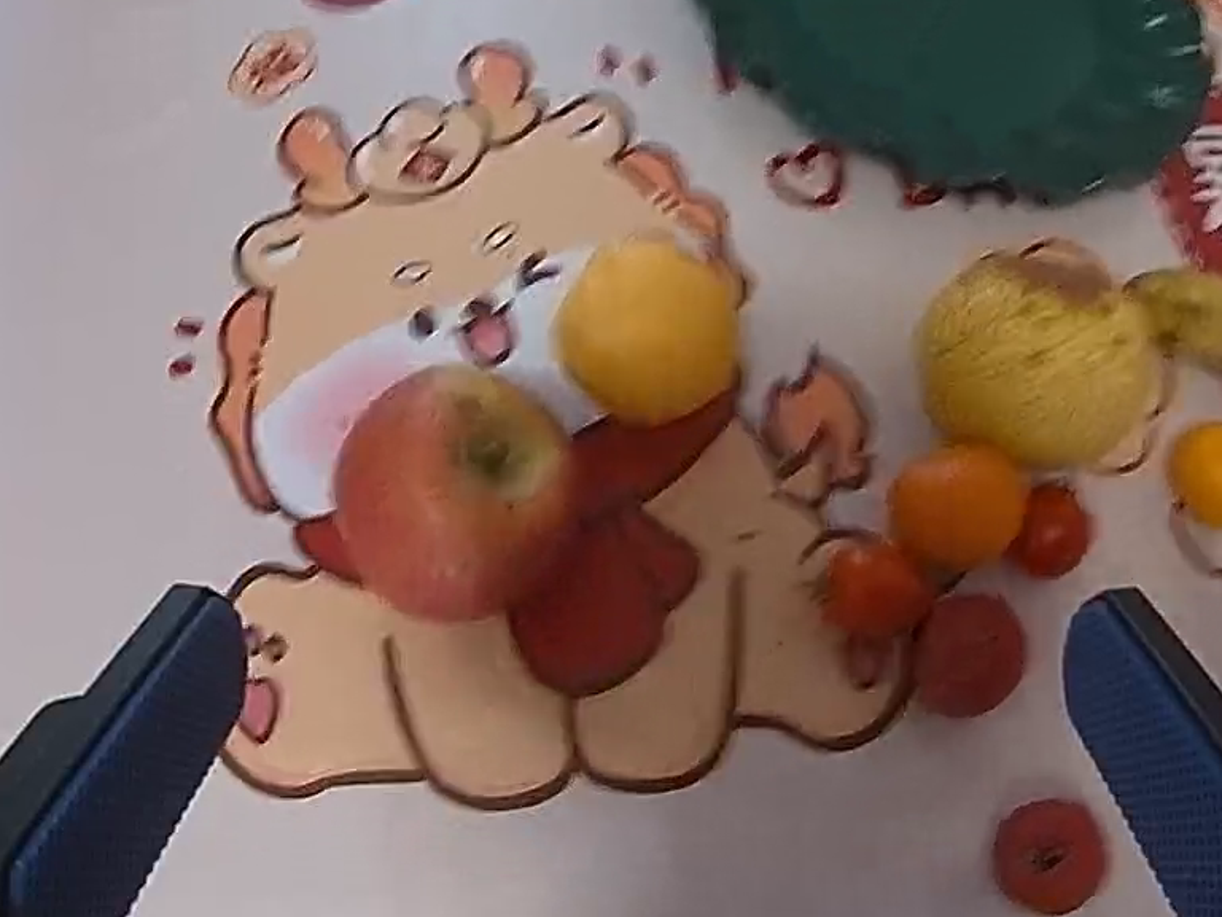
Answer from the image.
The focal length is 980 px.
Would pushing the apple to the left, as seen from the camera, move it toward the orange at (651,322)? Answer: no
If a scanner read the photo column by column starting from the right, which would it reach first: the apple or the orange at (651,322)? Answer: the orange
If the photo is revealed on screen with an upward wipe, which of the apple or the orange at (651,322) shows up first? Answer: the apple
